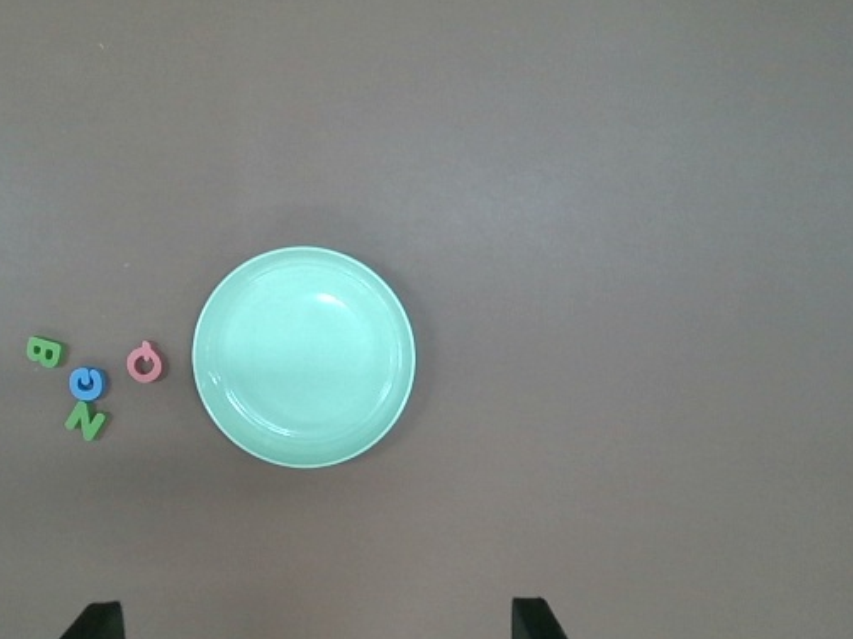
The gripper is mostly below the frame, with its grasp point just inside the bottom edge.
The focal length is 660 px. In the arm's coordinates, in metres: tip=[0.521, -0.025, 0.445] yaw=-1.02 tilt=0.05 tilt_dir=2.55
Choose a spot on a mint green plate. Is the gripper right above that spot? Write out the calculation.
Mint green plate: at (302, 344)
Where the gripper would land: (366, 371)
Gap right in the image ≈ -0.058 m
Gap up in the image ≈ 0.025 m
Image right, in the arm's axes = (cos(yaw), sin(yaw)) = (cos(-1.02), sin(-1.02)) = (0.523, -0.852)
Image up, in the arm's axes = (-sin(yaw), cos(yaw)) = (0.852, 0.523)
Move = gap right × image right + gap up × image up = -0.058 × (0.523, -0.852) + 0.025 × (0.852, 0.523) = (-0.009, 0.062) m
Target = tip + move = (0.521, -0.025) + (-0.009, 0.062) = (0.512, 0.037) m
Distance to move = √((-0.009)² + 0.062²) = 0.063 m
Lined up (within 0.02 m)? 0.063 ≥ 0.02, so no
